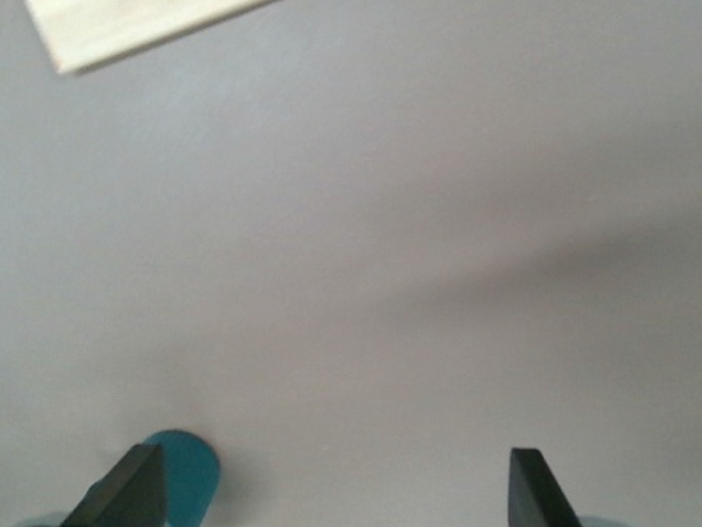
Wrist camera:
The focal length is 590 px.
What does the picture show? A plain greyish surface seen from a gripper's camera, with a pale wood-like piece at the top left, a teal rounded object at the bottom left and two dark gripper fingers at the bottom edge.
What distance is the point at 185,488 from the camera at? 45.9 cm
how far between the point at 185,488 and the spot at 516,419 26.4 cm
Please report the distance between the lens and the spot at 516,419. 47.3 cm
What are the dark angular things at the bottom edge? Gripper fingers
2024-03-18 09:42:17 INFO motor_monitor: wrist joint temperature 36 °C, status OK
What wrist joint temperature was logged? 36 °C
Checking: how far is the spot at 136,424 from my camera right now? 51.0 cm
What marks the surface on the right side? A soft, dark, blurry streak
